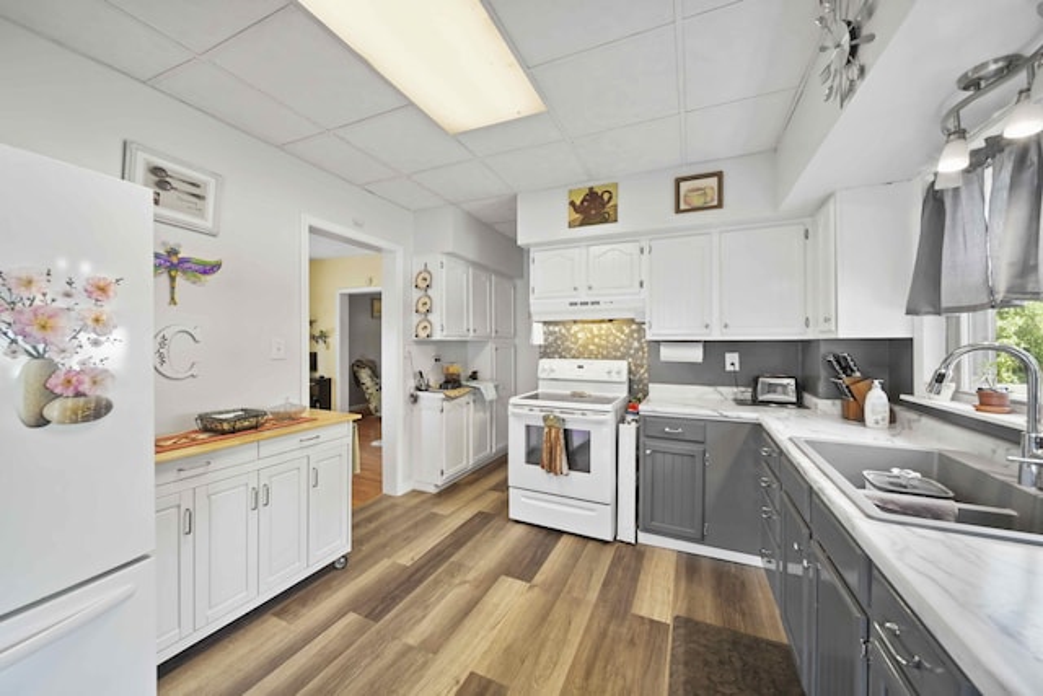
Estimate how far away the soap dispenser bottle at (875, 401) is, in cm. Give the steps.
Edge pixels: (877, 379), (877, 428)
Actual size ≈ 24.2 cm
Size in pixels = 428 − 379 = 49 px
Focal length ≈ 380 px
Distance = focal length × actual size / size in pixels = 380 × 24.2 / 49 = 187.7 cm
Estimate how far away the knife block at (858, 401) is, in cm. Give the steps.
Edge pixels: (859, 376), (850, 421)
Actual size ≈ 24.3 cm
Size in pixels = √((859 − 850)² + (421 − 376)²) = 46 px
Distance = focal length × actual size / size in pixels = 380 × 24.3 / 46 = 200.7 cm
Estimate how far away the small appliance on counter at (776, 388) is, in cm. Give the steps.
Edge pixels: (752, 389), (799, 390)
Actual size ≈ 31.7 cm
Size in pixels = √((799 − 752)² + (390 − 389)²) = 47 px
Distance = focal length × actual size / size in pixels = 380 × 31.7 / 47 = 256.3 cm
